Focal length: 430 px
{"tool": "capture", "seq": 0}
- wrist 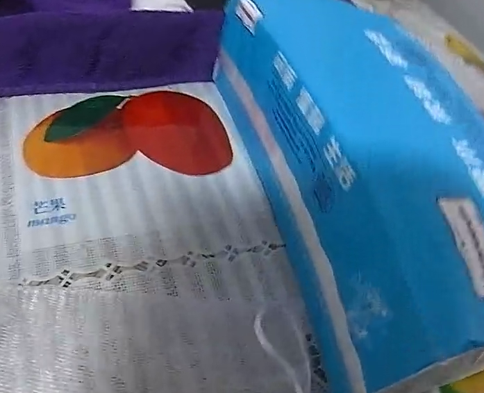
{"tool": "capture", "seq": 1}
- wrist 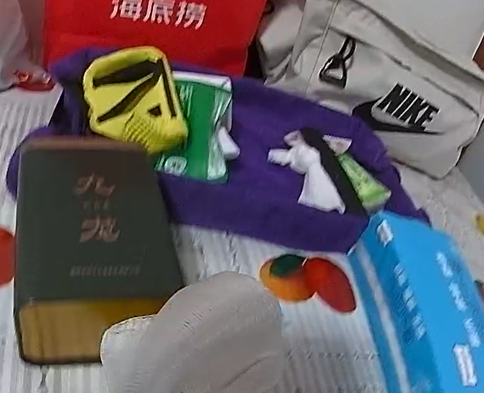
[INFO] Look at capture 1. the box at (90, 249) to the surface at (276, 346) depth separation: 0.039m
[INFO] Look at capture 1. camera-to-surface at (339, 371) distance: 0.263m
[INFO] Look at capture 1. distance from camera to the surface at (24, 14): 0.397m
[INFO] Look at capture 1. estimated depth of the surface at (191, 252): 0.292m
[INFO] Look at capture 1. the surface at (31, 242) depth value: 0.177m
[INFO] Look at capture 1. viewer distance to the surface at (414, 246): 0.300m
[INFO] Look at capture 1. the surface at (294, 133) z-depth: 0.470m
